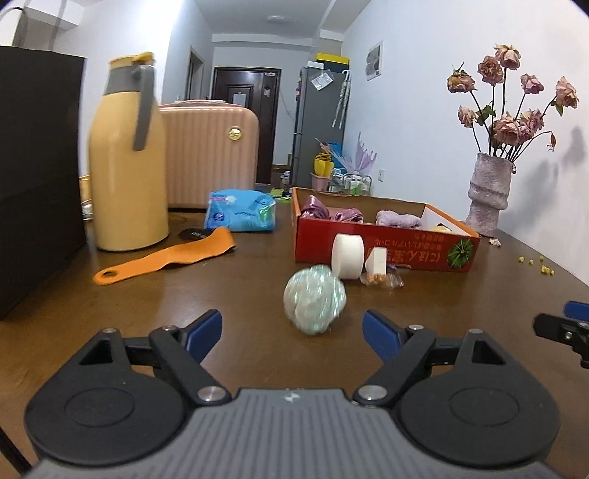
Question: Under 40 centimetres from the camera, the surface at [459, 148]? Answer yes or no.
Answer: No

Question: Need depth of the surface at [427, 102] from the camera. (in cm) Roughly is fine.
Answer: 130 centimetres

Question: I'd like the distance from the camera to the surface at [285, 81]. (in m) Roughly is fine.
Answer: 4.19 metres

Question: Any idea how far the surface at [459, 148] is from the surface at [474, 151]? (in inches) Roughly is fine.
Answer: 5 inches

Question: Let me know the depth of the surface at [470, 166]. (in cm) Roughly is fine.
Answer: 101 centimetres

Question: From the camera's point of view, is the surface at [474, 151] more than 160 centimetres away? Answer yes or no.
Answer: No

